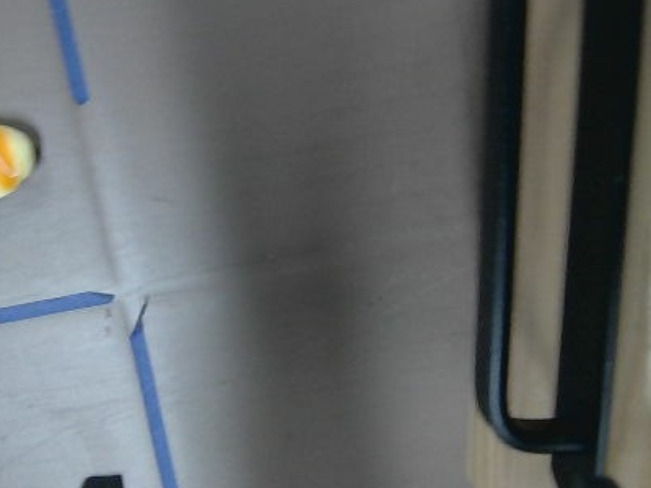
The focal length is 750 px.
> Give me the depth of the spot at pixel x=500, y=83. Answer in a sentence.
In this image, the depth of the spot at pixel x=500, y=83 is roughly 22.1 centimetres.
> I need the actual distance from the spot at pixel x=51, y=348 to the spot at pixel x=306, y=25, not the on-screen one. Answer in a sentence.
The distance of the spot at pixel x=51, y=348 from the spot at pixel x=306, y=25 is about 26.0 centimetres.
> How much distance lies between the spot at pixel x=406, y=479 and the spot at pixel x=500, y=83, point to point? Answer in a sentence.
From the spot at pixel x=406, y=479 to the spot at pixel x=500, y=83 it is 37.7 centimetres.
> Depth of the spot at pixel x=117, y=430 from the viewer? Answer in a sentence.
The photo places the spot at pixel x=117, y=430 at a depth of 49.4 centimetres.
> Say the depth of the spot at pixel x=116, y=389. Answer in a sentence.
The distance from the camera to the spot at pixel x=116, y=389 is 48.8 centimetres.
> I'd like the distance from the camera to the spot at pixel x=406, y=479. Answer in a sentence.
Measured from the camera, the spot at pixel x=406, y=479 is 53.4 centimetres away.
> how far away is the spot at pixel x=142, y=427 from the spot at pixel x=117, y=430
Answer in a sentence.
The spot at pixel x=117, y=430 and the spot at pixel x=142, y=427 are 1.6 centimetres apart.
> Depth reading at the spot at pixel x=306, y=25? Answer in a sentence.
Relative to the camera, the spot at pixel x=306, y=25 sits at a depth of 45.6 centimetres.
